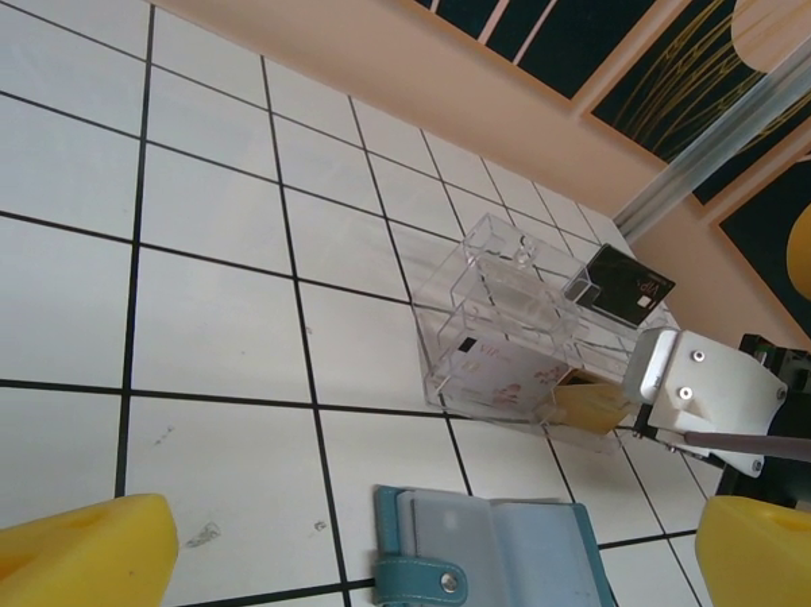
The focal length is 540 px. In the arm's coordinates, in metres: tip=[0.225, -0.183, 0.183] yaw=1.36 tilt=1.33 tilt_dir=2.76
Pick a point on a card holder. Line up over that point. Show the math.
Card holder: pixel (472, 569)
Where the gripper would land: below the picture
Offset right in the picture ≈ 0.137 m
Offset up in the picture ≈ 0.076 m
Picture right, in the arm's axes = (cos(yaw), sin(yaw)) = (cos(1.36), sin(1.36)) = (0.209, 0.978)
Picture up, in the arm's axes = (-sin(yaw), cos(yaw)) = (-0.978, 0.209)
Move = offset right * picture right + offset up * picture up = 0.137 * (0.209, 0.978) + 0.076 * (-0.978, 0.209) = (-0.046, 0.150) m
New position = tip + move = (0.225, -0.183) + (-0.046, 0.150) = (0.179, -0.033) m
Length of the move = sqrt((-0.046)^2 + 0.150^2) = 0.157 m
Lined up to begin with (within 0.02 m)? 0.157 >= 0.02, so no
